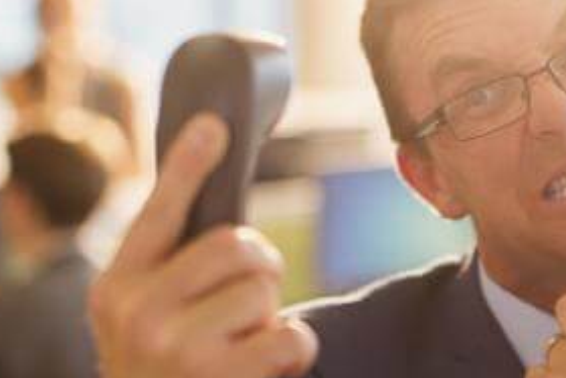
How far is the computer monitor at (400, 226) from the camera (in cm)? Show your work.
Edge pixels: (317, 231), (470, 231)
Physical size ≈ 36.7 cm
Size in pixels = 470 − 317 = 153 px
Focal length ≈ 1900 px
Distance from the camera = focal length × physical size / size in pixels = 1900 × 36.7 / 153 = 455.8 cm
